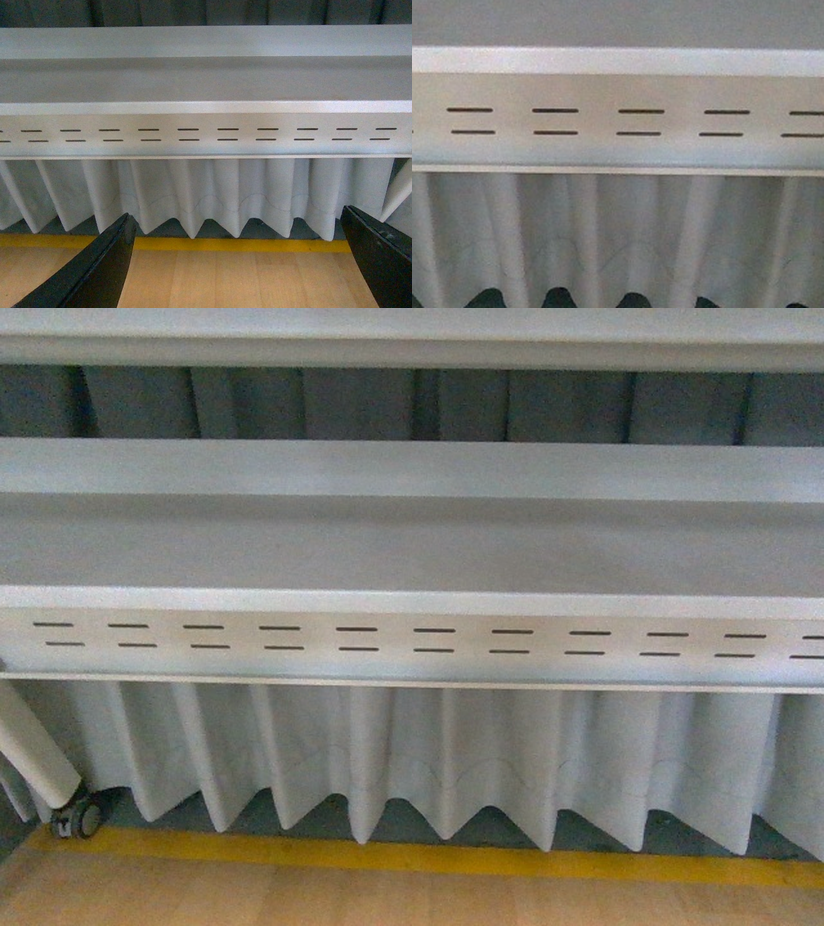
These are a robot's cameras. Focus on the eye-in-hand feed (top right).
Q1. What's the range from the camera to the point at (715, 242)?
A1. Around 77.9 cm.

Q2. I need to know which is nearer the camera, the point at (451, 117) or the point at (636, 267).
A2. the point at (451, 117)

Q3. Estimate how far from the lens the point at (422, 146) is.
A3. 57.0 cm or so.

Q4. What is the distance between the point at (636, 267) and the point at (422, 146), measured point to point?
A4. Around 33.8 cm.

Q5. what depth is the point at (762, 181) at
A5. It's about 72.1 cm away.

